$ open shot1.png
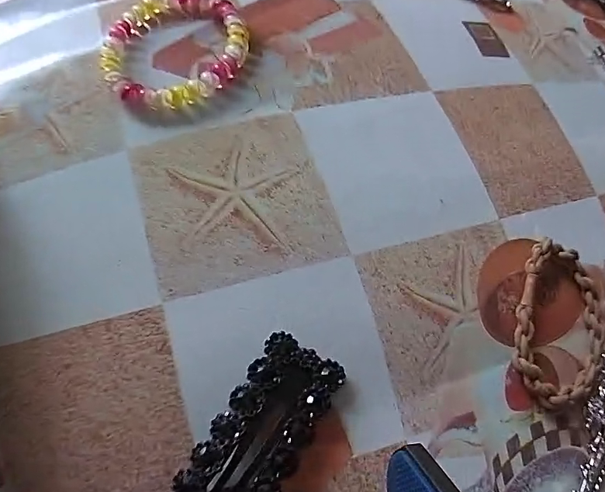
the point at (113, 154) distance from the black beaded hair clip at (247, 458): 12.1 cm.
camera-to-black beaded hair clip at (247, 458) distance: 12.9 cm.
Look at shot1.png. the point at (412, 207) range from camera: 17.8 cm.
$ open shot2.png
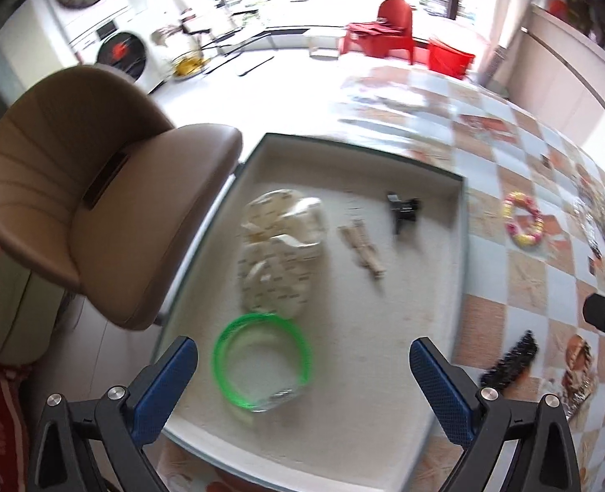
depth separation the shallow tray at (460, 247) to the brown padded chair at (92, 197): 29.5 cm.
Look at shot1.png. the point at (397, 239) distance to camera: 17.2 cm.
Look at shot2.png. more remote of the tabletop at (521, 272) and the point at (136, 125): The point at (136, 125).
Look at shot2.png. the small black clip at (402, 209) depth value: 21.3 cm.
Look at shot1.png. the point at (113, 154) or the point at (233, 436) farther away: The point at (113, 154).
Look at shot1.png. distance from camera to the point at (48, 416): 13.1 cm.
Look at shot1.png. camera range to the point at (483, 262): 17.3 cm.
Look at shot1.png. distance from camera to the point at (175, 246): 16.0 cm.
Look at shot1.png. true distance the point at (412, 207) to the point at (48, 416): 14.8 cm.
